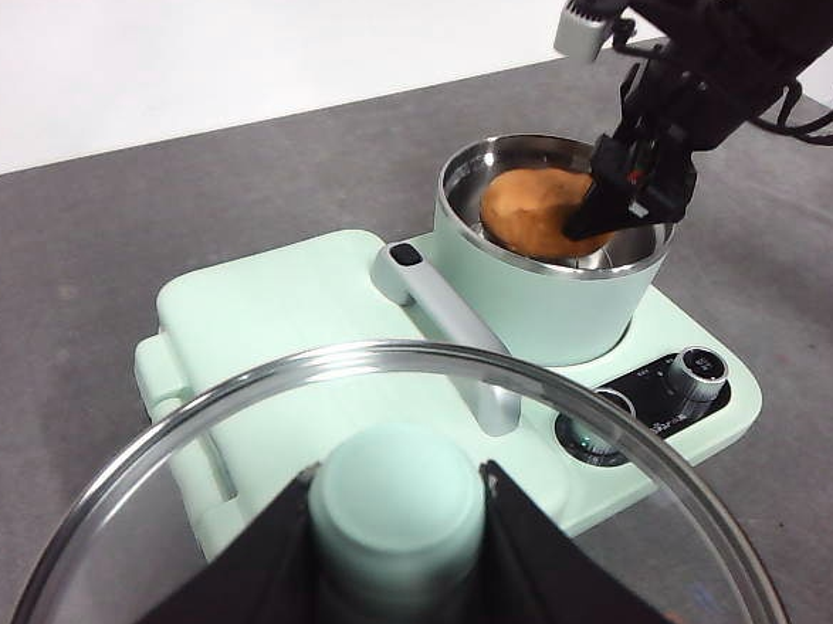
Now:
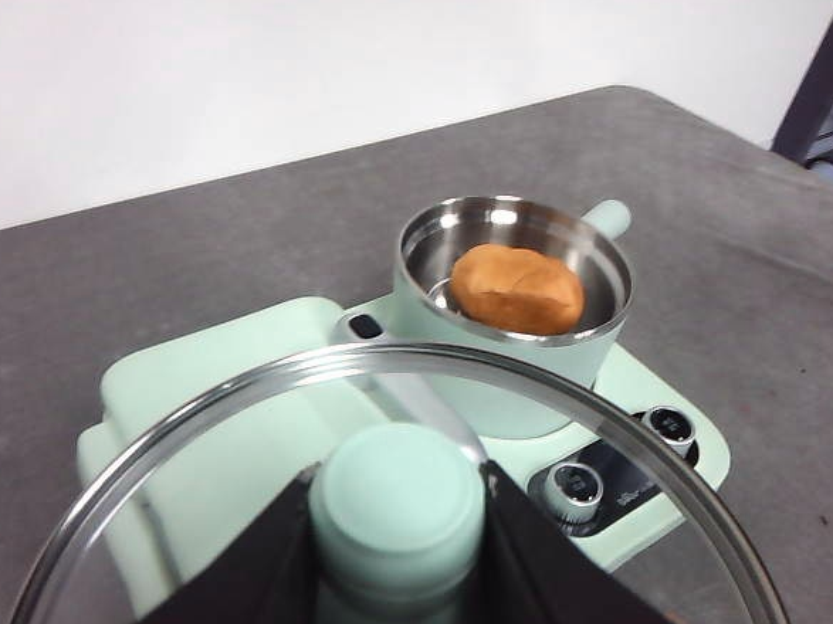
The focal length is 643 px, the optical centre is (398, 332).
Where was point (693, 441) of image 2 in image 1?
[725, 382]
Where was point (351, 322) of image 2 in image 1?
[392, 251]
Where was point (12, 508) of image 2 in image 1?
[73, 414]
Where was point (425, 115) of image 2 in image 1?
[473, 61]
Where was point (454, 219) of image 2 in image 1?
[497, 157]
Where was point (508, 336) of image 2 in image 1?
[546, 268]
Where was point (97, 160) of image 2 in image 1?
[151, 97]
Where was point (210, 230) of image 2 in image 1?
[258, 168]
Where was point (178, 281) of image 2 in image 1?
[226, 216]
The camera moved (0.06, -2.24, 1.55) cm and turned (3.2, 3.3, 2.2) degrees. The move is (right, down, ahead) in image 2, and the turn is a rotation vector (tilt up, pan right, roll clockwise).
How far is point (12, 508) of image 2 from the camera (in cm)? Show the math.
Match in image 1: (73, 414)
Lens distortion: small
Without the rotation = (73, 414) rotated by (-3.2, -3.3, -2.2) degrees = (26, 468)
Parallax in y = 468 - 508 = -40 px
Pixels from centre = 468 - 332 = 136 px
Depth = (focal length * move down - pixels from centre * move ahead) / parallax = (643 * (-2.24) - 136 * 1.55) / (-40) = (-1440.32 - 210.8) / (-40) = -1651.12 / (-40) = 41.3 cm
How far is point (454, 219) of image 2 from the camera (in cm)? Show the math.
Match in image 1: (497, 157)
Lens distortion: small
Without the rotation = (497, 157) rotated by (-3.2, -3.3, -2.2) degrees = (452, 193)
Parallax in y = 193 - 219 = -26 px
Pixels from centre = 193 - 332 = -139 px
Depth = (focal length * move down - pixels from centre * move ahead) / parallax = (643 * (-2.24) - (-139) * 1.55) / (-26) = (-1440.32 - (-215.45)) / (-26) = -1224.87 / (-26) = 47.1 cm
